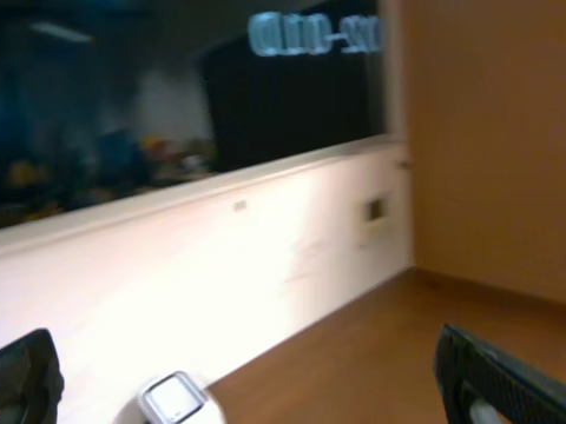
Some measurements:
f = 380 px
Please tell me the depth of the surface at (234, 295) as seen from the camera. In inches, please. around 29.8 inches
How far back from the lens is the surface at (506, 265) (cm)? around 98.5 centimeters
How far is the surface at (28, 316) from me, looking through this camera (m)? around 0.522 meters
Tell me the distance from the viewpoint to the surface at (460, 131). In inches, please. around 38.5 inches
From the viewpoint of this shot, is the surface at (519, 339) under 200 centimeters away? yes
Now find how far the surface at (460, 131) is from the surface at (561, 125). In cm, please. around 19.8 centimeters
